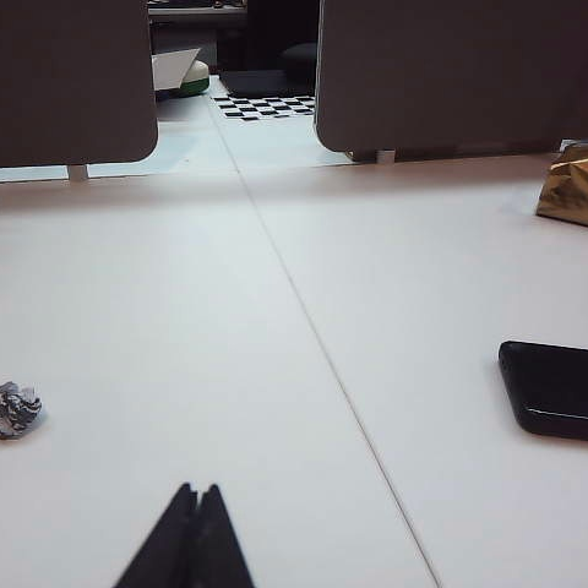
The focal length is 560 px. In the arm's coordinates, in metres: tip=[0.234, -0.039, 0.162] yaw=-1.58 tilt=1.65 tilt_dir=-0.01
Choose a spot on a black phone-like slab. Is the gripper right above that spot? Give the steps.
Black phone-like slab: pixel (572, 390)
Where the gripper would land: below the image
Gap right in the image ~ 0.194 m
Gap up in the image ~ 0.204 m
Image right, in the arm's axes = (cos(yaw), sin(yaw)) = (cos(-1.58), sin(-1.58)) = (-0.009, -1.000)
Image up, in the arm's axes = (-sin(yaw), cos(yaw)) = (1.000, -0.009)
Move = gap right * image right + gap up * image up = 0.194 * (-0.009, -1.000) + 0.204 * (1.000, -0.009) = (0.202, -0.196) m
Target = tip + move = (0.234, -0.039) + (0.202, -0.196) = (0.436, -0.235) m
Length of the move = sqrt(0.202**2 + (-0.196)**2) = 0.281 m
Lined up (within 0.02 m)? 0.281 >= 0.02, so no
